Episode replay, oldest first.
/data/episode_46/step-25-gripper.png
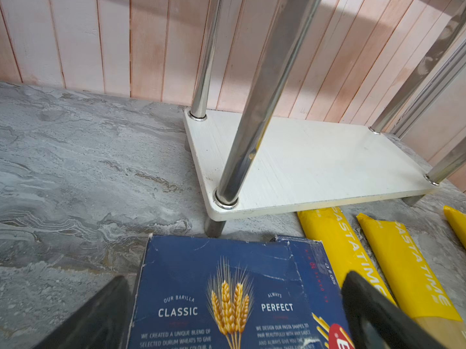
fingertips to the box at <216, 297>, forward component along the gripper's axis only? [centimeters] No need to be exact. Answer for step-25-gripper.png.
roughly 4 cm
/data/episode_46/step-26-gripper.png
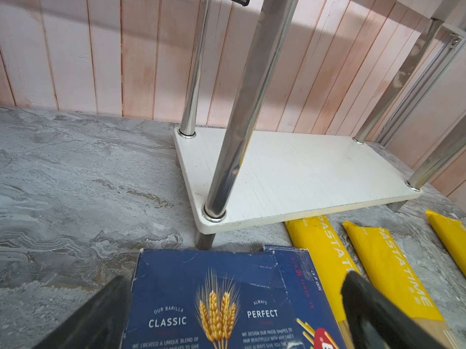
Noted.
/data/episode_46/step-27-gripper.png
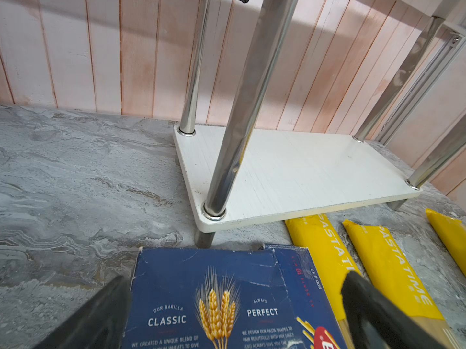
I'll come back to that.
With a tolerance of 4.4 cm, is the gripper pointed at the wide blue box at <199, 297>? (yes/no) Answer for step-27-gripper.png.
no
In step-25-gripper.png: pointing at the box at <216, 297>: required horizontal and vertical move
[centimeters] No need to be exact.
left 2 cm / down 8 cm
